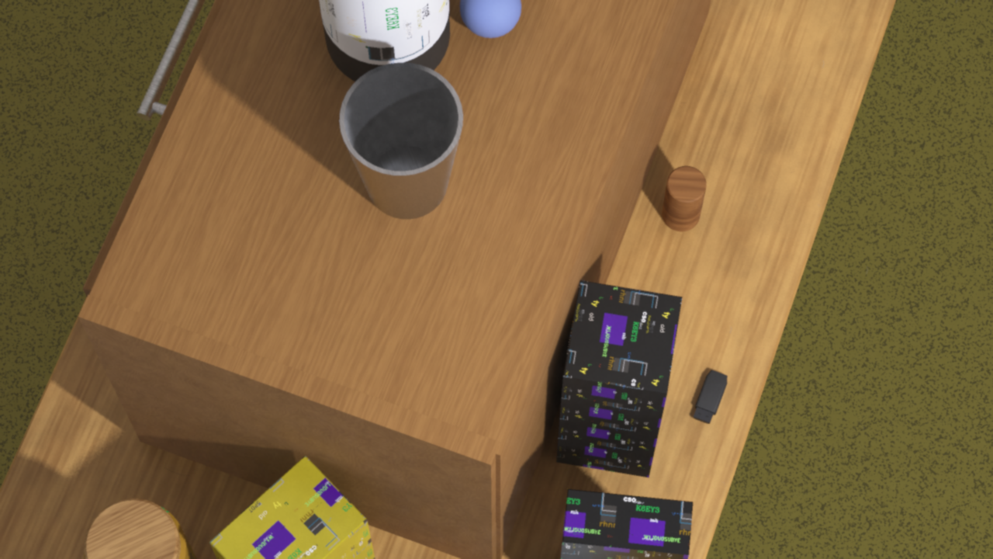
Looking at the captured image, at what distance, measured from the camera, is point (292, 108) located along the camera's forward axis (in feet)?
5.455

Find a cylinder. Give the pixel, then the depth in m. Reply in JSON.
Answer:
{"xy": [683, 198], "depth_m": 1.889}

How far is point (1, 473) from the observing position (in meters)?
2.857

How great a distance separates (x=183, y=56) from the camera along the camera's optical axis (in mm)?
3046

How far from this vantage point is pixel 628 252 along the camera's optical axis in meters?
1.942

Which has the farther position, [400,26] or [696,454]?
[696,454]

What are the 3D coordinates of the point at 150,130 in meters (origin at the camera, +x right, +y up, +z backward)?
(-0.435, 0.188, -3.011)

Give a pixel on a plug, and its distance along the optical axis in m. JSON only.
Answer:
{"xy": [710, 396], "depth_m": 1.891}

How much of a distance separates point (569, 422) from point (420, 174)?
0.314 metres

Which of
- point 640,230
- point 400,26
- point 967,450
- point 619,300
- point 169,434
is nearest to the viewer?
point 400,26

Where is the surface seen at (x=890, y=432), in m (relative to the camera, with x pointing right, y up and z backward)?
(0.472, -0.183, -2.873)

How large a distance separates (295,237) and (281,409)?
11.8 centimetres

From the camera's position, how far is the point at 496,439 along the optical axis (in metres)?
1.580

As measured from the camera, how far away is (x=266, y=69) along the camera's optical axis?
1.673 meters

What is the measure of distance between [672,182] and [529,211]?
28.4cm

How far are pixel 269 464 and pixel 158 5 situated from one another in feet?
4.554

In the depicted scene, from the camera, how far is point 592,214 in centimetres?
163.5

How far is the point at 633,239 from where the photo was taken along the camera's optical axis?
194.6 centimetres

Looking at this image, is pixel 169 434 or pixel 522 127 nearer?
pixel 522 127
